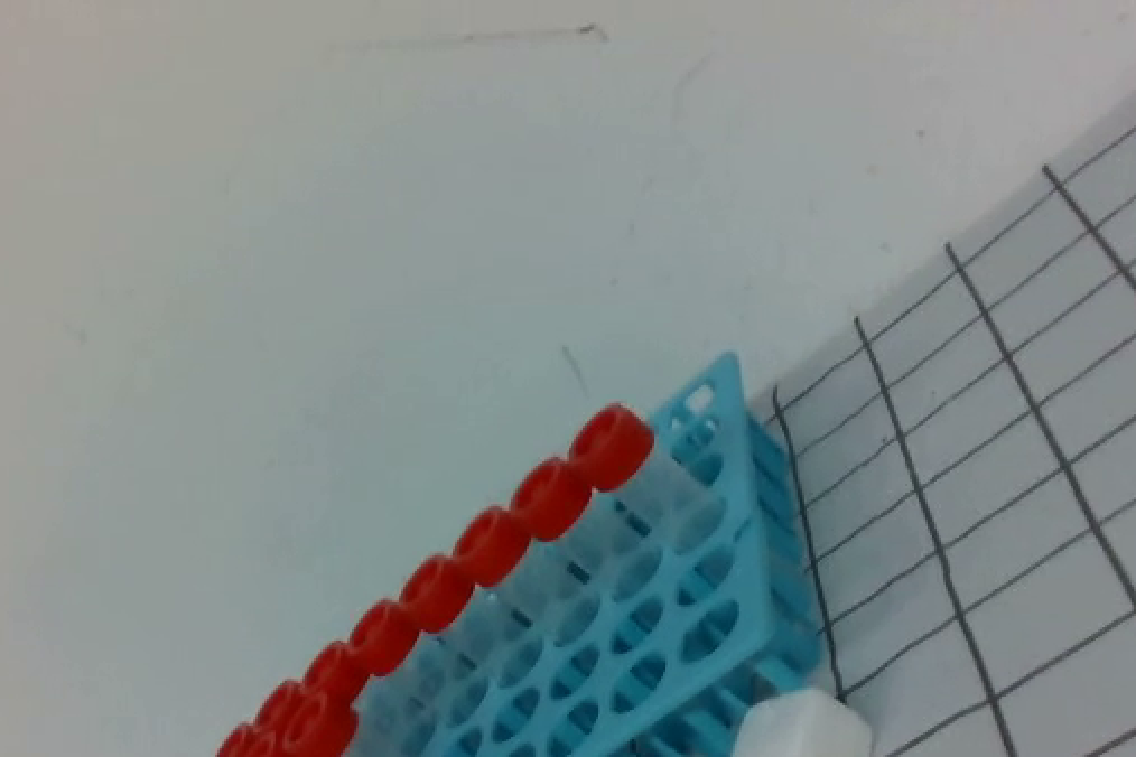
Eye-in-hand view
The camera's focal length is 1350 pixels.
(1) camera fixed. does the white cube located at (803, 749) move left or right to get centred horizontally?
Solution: Left
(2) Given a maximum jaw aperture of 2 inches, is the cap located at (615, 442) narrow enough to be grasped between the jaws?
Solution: Yep
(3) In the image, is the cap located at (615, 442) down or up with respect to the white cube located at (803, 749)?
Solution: Up
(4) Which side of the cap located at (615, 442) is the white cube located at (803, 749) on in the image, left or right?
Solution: Right
